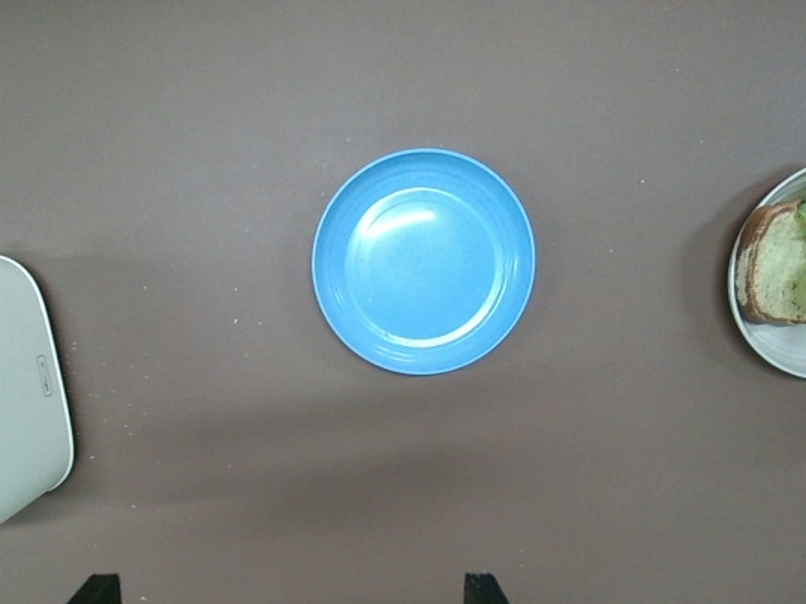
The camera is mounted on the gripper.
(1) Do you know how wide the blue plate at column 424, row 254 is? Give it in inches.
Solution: 7.8
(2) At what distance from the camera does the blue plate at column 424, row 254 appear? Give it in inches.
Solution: 20.8
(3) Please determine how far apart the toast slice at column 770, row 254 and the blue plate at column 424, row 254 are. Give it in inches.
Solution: 11.6
